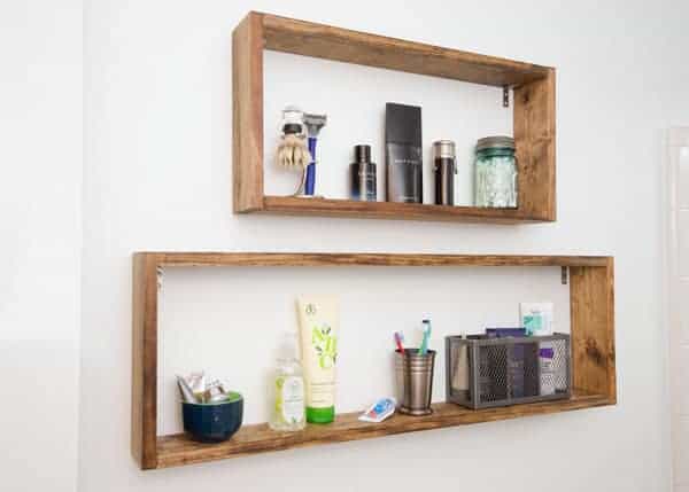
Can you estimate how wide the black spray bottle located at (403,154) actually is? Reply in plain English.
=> Roughly 0.2 feet.
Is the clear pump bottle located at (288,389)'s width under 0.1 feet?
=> No
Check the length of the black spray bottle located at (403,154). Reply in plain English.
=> Somewhere around 0.5 feet.
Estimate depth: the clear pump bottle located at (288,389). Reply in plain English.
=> About 5.1 feet.
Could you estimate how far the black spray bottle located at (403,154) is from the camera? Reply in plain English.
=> Estimated at 5.6 feet.
